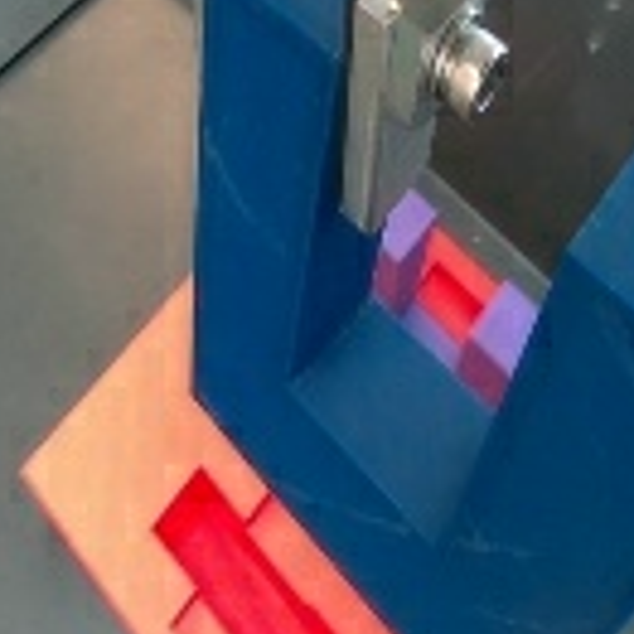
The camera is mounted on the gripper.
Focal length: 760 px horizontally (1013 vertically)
The additional distance from the camera to the board at x=196, y=500, beyond pixel x=554, y=413, is 10.8 inches.
Between pixel x=220, y=346 and pixel x=55, y=36, the lens is nearest to pixel x=220, y=346.
Comparing pixel x=65, y=578 and pixel x=525, y=283, the smaller distance from the camera belongs to pixel x=65, y=578.
The estimated depth of pixel x=476, y=191 from the camera is 19.9 inches.
